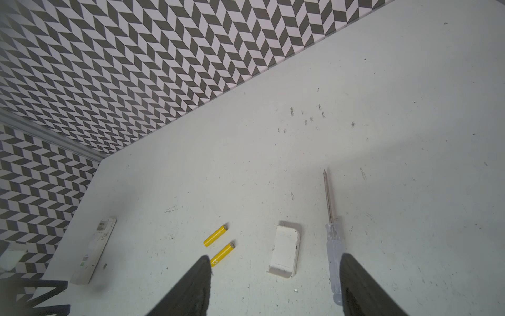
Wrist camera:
Does the white battery cover seen at (285, 249) fit in 0.02 metres of space side to side?
(a) Yes
(b) No
b
